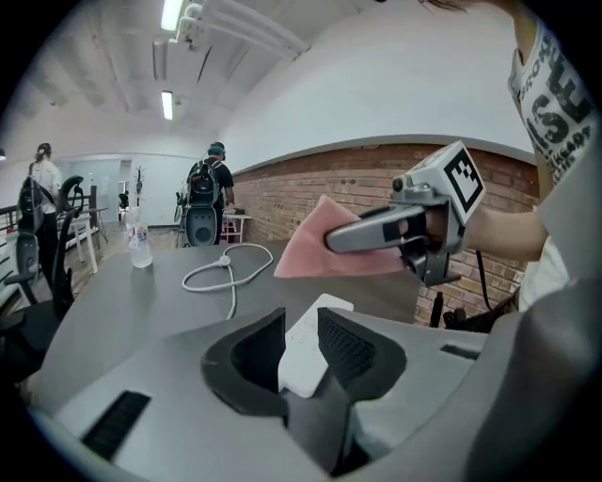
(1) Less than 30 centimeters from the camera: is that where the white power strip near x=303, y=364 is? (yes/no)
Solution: yes
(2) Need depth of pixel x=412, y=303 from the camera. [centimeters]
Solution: 36.6 centimeters
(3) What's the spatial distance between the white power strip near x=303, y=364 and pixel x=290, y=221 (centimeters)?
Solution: 127.7 centimeters
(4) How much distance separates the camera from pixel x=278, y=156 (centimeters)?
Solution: 127.1 centimeters
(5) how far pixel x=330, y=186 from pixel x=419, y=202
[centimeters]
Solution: 97.2 centimeters
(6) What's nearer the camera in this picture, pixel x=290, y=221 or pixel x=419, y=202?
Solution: pixel x=419, y=202
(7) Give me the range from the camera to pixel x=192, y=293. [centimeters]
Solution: 30.1 centimeters
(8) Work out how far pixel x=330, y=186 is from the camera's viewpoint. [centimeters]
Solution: 102.2 centimeters
